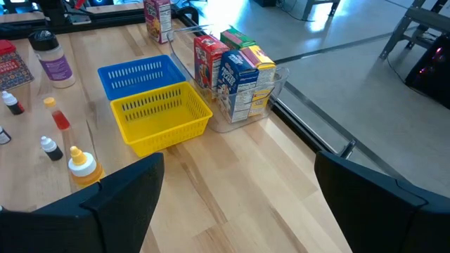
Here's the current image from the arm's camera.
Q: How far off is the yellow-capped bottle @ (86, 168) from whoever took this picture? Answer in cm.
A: 27.1 cm.
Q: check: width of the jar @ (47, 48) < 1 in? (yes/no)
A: No.
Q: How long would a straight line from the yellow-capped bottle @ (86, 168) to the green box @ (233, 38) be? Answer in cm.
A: 35.2 cm.
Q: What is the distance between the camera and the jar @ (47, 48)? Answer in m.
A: 0.440 m.
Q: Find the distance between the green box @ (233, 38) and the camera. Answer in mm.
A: 464 mm.
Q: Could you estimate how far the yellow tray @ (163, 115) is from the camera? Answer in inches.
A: 18.4 in.
